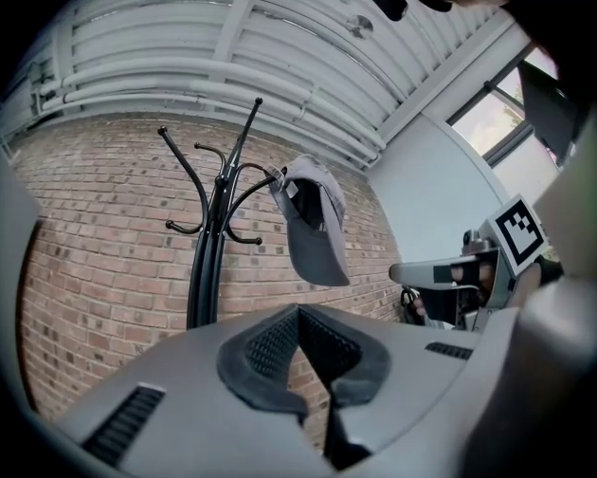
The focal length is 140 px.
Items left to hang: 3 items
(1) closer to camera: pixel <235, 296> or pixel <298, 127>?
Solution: Going with pixel <235, 296>.
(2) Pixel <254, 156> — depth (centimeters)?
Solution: It's 87.3 centimeters away.
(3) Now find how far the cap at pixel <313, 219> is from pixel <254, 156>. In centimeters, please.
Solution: Around 84.1 centimeters, point to point.
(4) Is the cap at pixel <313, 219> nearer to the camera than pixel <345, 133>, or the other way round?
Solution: It looks like the cap at pixel <313, 219> is nearer.
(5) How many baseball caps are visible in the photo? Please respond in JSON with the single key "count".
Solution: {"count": 1}
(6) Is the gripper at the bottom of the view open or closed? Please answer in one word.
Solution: Open
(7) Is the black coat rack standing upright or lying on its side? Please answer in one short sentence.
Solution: The black coat rack is standing upright.
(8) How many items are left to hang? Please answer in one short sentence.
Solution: There are 3 items left to hang.
